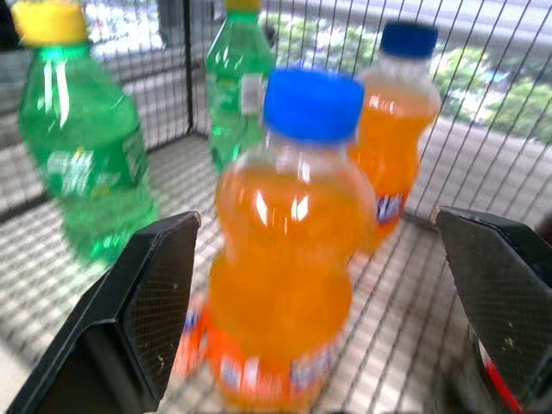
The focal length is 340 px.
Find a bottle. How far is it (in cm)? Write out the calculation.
Location: (79, 122)
Endpoints: (28, 148), (132, 102)
Size in pixels = √((132 − 28)² + (148 − 102)²) = 114 px
Real size ≈ 6.3 cm
Depth = focal length × real size ÷ size in pixels = 340 × 6.3 ÷ 114 = 18.8 cm
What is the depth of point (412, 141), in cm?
22.4
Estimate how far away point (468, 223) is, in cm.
8.5
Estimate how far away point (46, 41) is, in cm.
16.4
